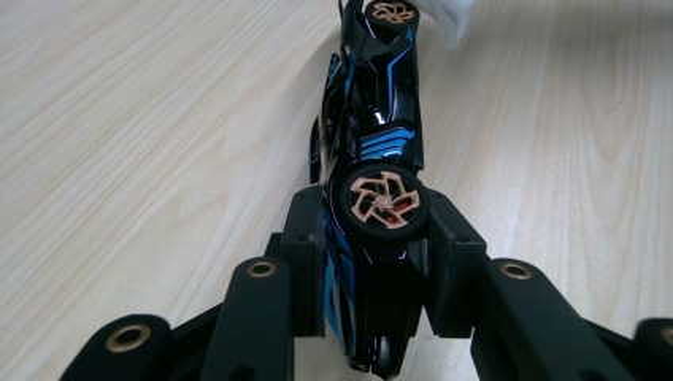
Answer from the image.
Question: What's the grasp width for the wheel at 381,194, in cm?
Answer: Approximately 2.1cm

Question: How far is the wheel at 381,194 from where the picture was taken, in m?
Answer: Approximately 0.080m

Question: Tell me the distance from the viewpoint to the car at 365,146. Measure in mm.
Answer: Approximately 87mm

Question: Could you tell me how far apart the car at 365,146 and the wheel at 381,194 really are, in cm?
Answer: Approximately 1.5cm

